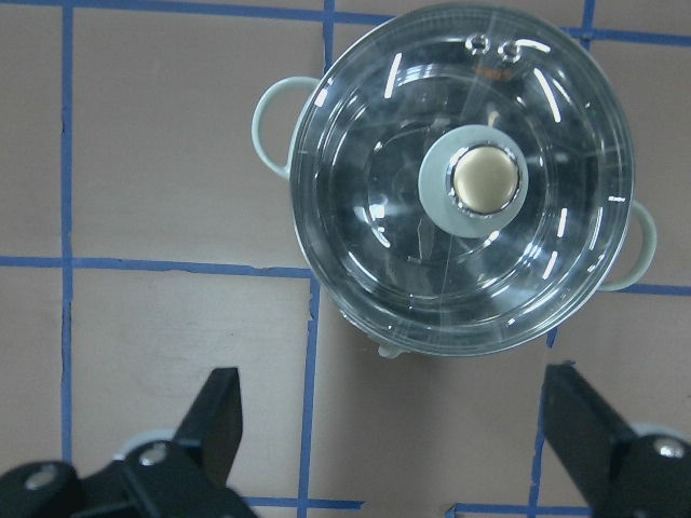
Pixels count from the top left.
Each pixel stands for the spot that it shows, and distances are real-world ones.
The distance separating pixel (91, 167) and pixel (7, 81) is roughly 10.7 centimetres.
The distance separating pixel (644, 311) and pixel (448, 366) is roughly 20.2 centimetres.
The distance separating pixel (476, 207) and pixel (496, 481) is roughly 35.4 centimetres.
In terms of distance to the camera, between pixel (644, 311) and pixel (476, 207) the larger belongs to pixel (644, 311).
The range from the camera to pixel (53, 346) is 48.8 centimetres.
Measured from the camera, pixel (7, 81) is 46.0 centimetres away.
